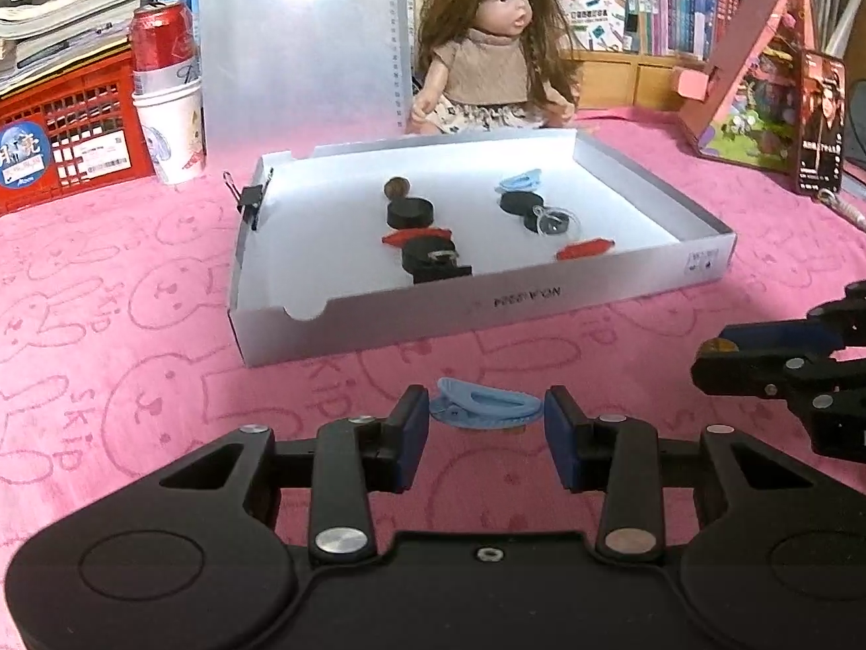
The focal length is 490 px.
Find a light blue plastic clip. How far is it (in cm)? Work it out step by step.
Position in the image: (464, 406)
Edges: (481, 429), (490, 388)
Size in pixels = √((490 - 481)² + (429 - 388)²) = 42 px
True size ≈ 1.4 cm
Distance = focal length · true size / size in pixels = 490 · 1.4 / 42 = 16.3 cm
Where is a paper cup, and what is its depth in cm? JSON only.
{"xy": [170, 116], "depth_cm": 38.1}
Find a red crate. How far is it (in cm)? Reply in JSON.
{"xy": [82, 104], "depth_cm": 36.9}
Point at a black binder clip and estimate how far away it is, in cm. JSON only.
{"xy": [248, 203], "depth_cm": 29.6}
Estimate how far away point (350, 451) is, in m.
0.084
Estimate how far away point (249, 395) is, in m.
0.206
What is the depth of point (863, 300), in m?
0.169
